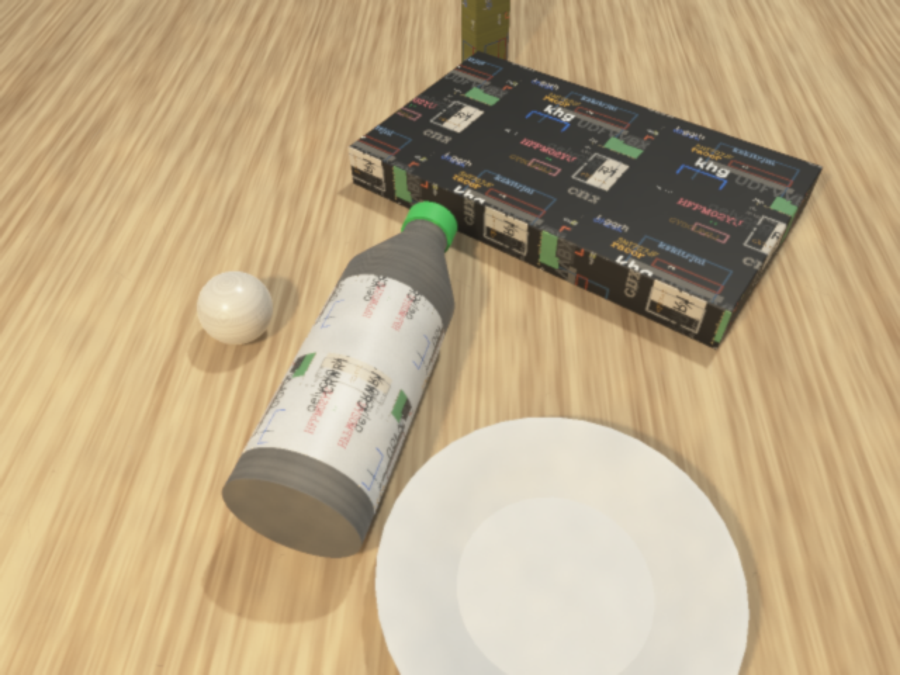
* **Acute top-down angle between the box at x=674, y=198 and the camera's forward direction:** 53 deg
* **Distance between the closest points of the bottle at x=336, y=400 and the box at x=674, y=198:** 2.6 centimetres
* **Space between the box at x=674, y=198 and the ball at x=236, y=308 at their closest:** 11.8 centimetres
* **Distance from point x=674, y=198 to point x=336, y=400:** 24.8 centimetres
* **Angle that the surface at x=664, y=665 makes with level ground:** 29 deg
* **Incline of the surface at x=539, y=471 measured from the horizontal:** 29 deg
